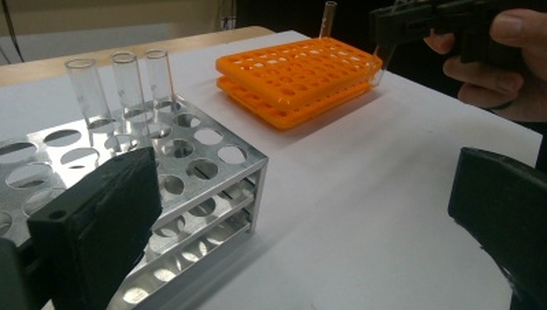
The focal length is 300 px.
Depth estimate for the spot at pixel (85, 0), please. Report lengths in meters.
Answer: Depth: 1.331 m.
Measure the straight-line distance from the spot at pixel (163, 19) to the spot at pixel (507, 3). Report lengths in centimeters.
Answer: The distance is about 174.5 cm.
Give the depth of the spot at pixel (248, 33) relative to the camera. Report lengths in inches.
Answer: I'd say 26.1 in.
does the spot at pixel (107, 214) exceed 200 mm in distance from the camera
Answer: No
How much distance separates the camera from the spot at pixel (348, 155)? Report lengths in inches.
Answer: The depth is 13.1 in.
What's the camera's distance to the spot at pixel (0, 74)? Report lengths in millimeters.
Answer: It's 379 mm away.
